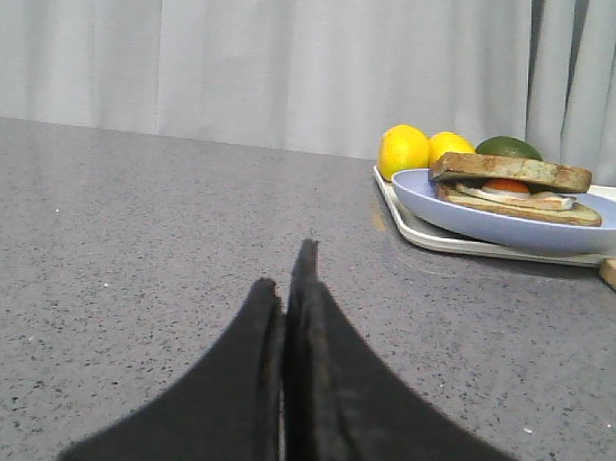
> depth from camera for the green avocado at (507, 147)
(in m) Tell me briefly.
Looks like 0.663 m.
> Of pixel (244, 298) and the plate at (519, 225), is the latter farther from the camera? True or false?
true
> what's the gap in depth from pixel (259, 404) to pixel (500, 242)
(in m) Tell me briefly.
Around 0.381 m, I think.
> closest to cam between pixel (478, 75) and pixel (125, 223)? Tell me briefly.
Pixel (125, 223), I think.
> Work out whether pixel (363, 370) or pixel (275, 23) is the more distant one. Answer in a sentence.
Pixel (275, 23) is farther.
